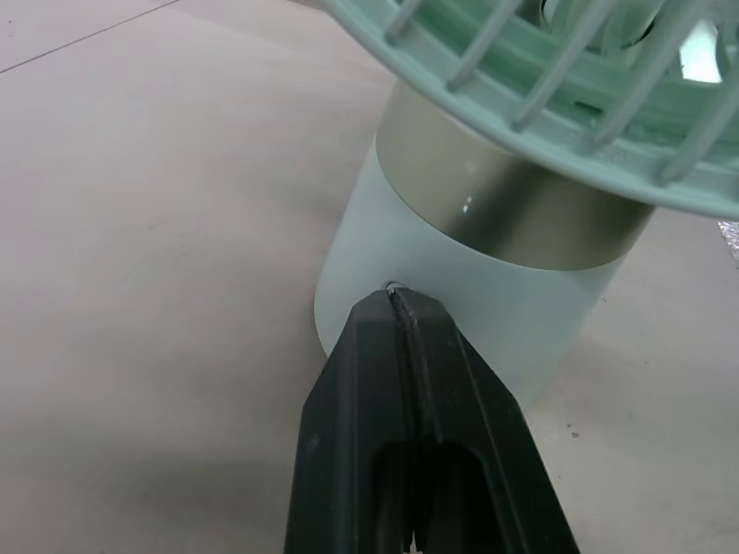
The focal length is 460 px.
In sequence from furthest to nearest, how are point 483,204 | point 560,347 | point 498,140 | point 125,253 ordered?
point 125,253, point 560,347, point 483,204, point 498,140

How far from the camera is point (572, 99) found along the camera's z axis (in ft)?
0.205

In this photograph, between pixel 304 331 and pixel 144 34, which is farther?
pixel 144 34

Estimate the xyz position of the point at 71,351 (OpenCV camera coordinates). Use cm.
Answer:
(-7.9, 2.0, 11.9)

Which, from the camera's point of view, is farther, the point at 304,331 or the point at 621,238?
the point at 304,331

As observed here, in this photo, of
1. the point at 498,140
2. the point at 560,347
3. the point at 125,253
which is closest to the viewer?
the point at 498,140

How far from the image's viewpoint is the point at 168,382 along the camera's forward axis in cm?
11.8

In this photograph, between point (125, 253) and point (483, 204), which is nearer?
point (483, 204)

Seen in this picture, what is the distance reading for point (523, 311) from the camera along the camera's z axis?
0.097 m

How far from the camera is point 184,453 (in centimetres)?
10.6

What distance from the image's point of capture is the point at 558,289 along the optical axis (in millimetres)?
94

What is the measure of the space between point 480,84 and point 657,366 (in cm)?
14.1

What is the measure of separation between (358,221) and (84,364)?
3.17 inches

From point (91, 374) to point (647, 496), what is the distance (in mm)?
152

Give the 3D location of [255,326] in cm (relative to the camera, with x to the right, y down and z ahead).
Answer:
(-3.4, 1.5, 13.6)

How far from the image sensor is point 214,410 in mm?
115

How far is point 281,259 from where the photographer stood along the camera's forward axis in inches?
6.20

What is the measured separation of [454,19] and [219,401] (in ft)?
0.331

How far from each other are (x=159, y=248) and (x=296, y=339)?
58mm

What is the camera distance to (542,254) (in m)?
0.088

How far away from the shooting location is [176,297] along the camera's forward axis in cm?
13.8

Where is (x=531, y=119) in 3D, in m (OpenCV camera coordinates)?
(0.022, -0.021, 0.060)
